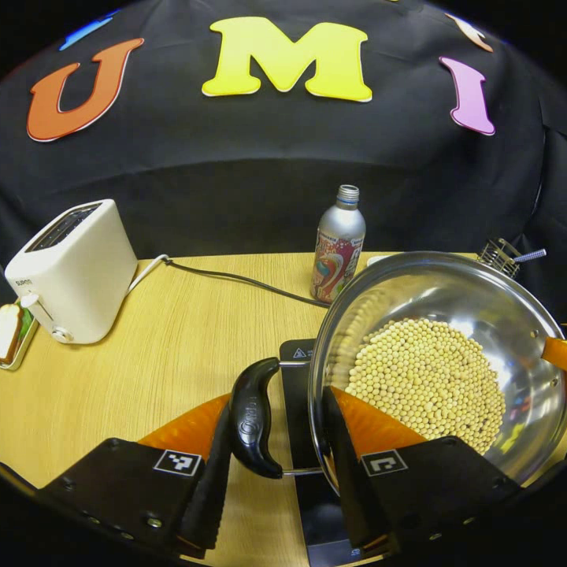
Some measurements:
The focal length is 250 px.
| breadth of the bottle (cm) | 5 |
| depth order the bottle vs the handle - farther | bottle |
